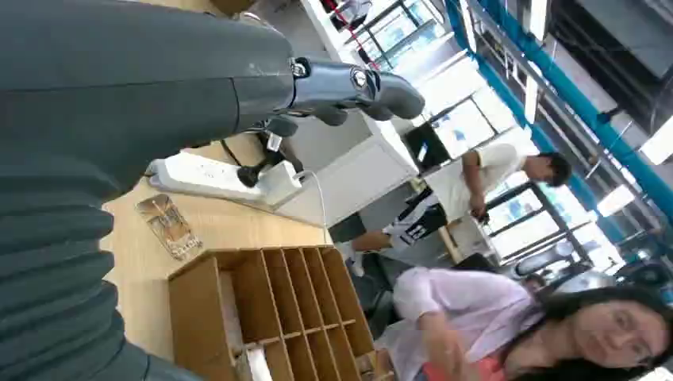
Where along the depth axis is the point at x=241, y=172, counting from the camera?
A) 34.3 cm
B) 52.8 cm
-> B
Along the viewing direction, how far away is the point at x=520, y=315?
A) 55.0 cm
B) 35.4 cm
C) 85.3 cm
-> C
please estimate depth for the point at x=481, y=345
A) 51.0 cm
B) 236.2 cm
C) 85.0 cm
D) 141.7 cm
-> C
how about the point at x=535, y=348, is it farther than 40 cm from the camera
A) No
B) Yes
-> B
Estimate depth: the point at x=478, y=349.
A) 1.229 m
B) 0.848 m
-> B
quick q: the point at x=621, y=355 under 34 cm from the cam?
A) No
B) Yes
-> A
